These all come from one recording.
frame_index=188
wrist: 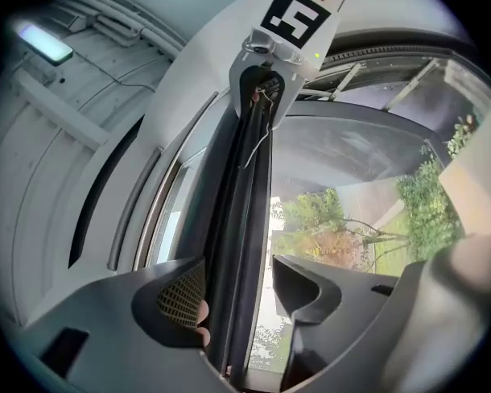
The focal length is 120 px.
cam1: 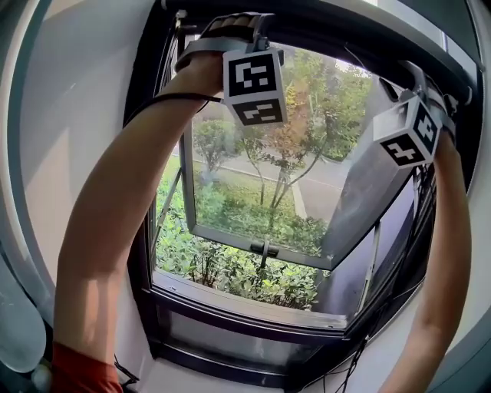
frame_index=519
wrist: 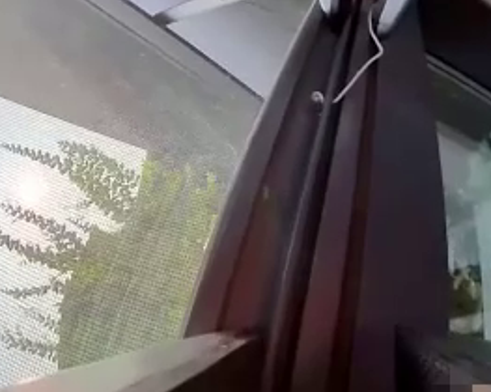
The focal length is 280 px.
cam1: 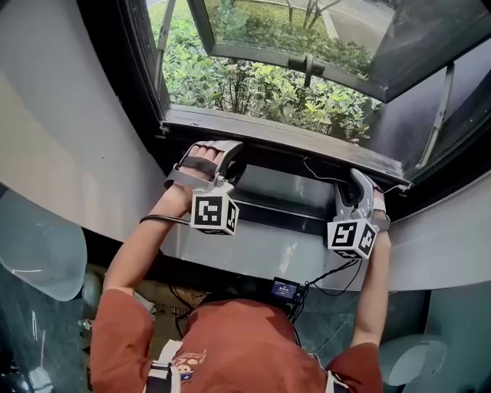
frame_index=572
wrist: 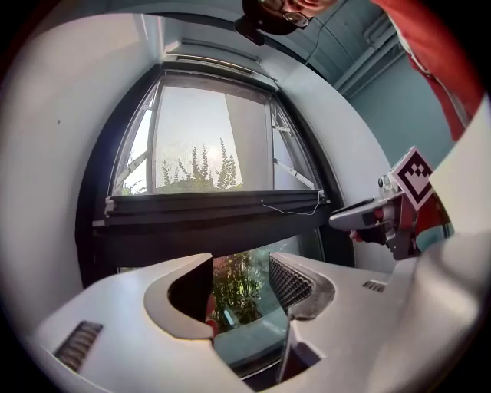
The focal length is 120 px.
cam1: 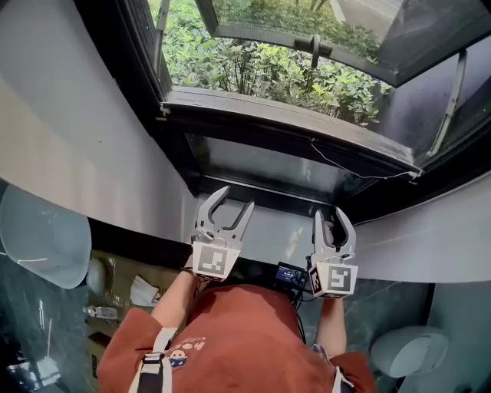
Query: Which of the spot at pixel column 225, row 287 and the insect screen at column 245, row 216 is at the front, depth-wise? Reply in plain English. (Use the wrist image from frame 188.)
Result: I'd say the spot at pixel column 225, row 287.
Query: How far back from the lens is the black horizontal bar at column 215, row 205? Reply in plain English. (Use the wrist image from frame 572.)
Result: That's 23.2 cm.
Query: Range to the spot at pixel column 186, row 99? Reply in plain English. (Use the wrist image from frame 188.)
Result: About 40.0 cm.
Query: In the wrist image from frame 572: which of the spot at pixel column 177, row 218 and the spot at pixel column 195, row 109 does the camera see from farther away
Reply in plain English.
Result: The spot at pixel column 195, row 109 sits farther back.
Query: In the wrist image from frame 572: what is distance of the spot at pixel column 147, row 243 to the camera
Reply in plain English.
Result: It's about 16.5 cm away.
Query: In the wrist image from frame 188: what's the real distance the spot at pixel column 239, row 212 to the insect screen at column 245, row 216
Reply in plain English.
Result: That's roughly 0.9 cm.
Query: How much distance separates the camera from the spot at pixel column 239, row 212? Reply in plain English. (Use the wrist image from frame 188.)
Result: Depth: 14.9 cm.
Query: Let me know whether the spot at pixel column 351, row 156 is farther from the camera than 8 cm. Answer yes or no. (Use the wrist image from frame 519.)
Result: yes
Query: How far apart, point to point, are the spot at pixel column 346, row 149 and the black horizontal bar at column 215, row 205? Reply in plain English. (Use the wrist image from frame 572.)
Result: roughly 55.3 cm
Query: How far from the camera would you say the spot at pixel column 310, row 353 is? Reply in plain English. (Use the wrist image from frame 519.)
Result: Looks like 10.1 cm.
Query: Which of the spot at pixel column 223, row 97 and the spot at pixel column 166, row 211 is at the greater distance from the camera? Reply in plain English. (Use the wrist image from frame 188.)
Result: The spot at pixel column 166, row 211 is the more distant one.
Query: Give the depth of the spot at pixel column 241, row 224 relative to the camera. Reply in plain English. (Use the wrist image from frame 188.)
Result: Around 14.4 cm.
